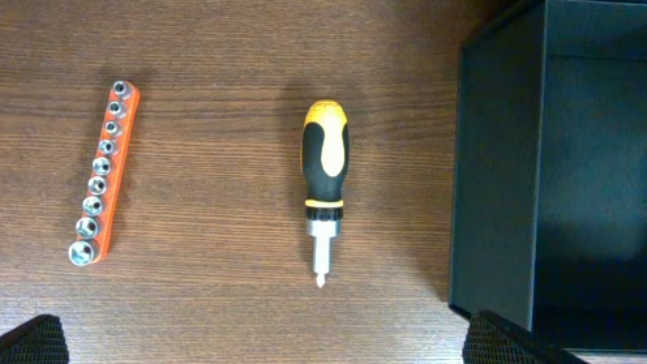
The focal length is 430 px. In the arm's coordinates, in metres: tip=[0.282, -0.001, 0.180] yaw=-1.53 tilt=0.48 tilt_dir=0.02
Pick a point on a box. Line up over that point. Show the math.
Box: at (568, 255)
Going straight down, the gripper lands at: (264, 243)
Error right in the image ≈ 0.210 m
Error up in the image ≈ -0.008 m
Image right, in the arm's axes = (cos(yaw), sin(yaw)) = (cos(-1.53), sin(-1.53)) = (0.041, -0.999)
Image up, in the arm's axes = (-sin(yaw), cos(yaw)) = (0.999, 0.041)
Move = error right × image right + error up × image up = 0.210 × (0.041, -0.999) + (-0.008) × (0.999, 0.041) = (0.001, -0.210) m
Goal = tip + move = (0.282, -0.001) + (0.001, -0.210) = (0.283, -0.211) m
Distance to move = √(0.001² + (-0.210)²) = 0.210 m
Lined up before the move (within 0.02 m)? 0.210 ≥ 0.02, so no
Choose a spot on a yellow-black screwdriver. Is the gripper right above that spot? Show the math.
Yellow-black screwdriver: at (324, 158)
Going straight down, the gripper lands at: (264, 243)
Error right in the image ≈ 0.036 m
Error up in the image ≈ 0.055 m
Image right, in the arm's axes = (cos(yaw), sin(yaw)) = (cos(-1.53), sin(-1.53)) = (0.041, -0.999)
Image up, in the arm's axes = (-sin(yaw), cos(yaw)) = (0.999, 0.041)
Move = error right × image right + error up × image up = 0.036 × (0.041, -0.999) + 0.055 × (0.999, 0.041) = (0.056, -0.034) m
Goal = tip + move = (0.282, -0.001) + (0.056, -0.034) = (0.338, -0.035) m
Distance to move = √(0.056² + (-0.034)²) = 0.066 m
Lined up (within 0.02 m)? 0.066 ≥ 0.02, so no
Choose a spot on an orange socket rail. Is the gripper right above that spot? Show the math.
Orange socket rail: at (89, 249)
Going straight down, the gripper lands at: (264, 243)
Error right in the image ≈ -0.111 m
Error up in the image ≈ -0.002 m
Image right, in the arm's axes = (cos(yaw), sin(yaw)) = (cos(-1.53), sin(-1.53)) = (0.041, -0.999)
Image up, in the arm's axes = (-sin(yaw), cos(yaw)) = (0.999, 0.041)
Move = error right × image right + error up × image up = -0.111 × (0.041, -0.999) + (-0.002) × (0.999, 0.041) = (-0.007, 0.111) m
Goal = tip + move = (0.282, -0.001) + (-0.007, 0.111) = (0.275, 0.110) m
Distance to move = √((-0.007)² + 0.111²) = 0.111 m
Lined up (within 0.02 m)? 0.111 ≥ 0.02, so no
